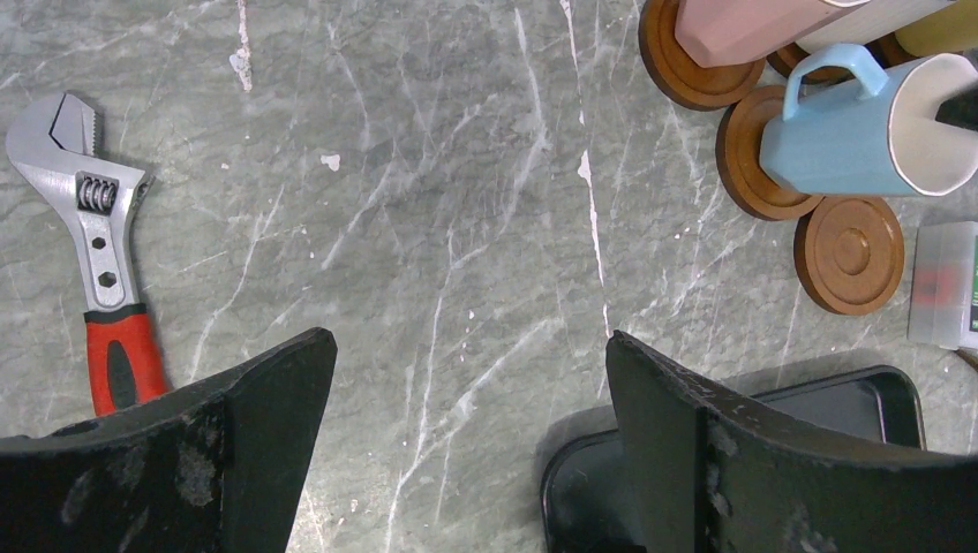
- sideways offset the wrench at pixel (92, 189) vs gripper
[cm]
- Left by 21.6 cm
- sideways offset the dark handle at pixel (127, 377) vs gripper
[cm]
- Left by 19.6 cm
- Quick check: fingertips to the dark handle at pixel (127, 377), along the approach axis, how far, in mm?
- 49 mm
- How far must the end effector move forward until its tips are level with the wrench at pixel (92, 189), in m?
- 0.130 m
